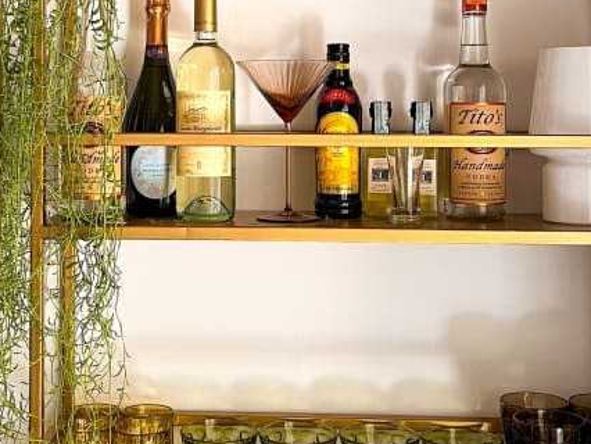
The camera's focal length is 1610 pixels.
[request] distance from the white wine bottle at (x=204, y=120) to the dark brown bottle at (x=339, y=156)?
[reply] roughly 0.18 meters
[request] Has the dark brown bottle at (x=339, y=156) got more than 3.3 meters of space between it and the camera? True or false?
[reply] false
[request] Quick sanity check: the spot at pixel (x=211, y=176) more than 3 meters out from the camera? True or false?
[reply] false
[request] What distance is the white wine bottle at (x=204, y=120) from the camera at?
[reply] roughly 1.98 meters
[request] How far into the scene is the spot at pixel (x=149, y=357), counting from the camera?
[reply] roughly 2.14 meters
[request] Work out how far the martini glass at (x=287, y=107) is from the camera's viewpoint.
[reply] roughly 2.03 meters
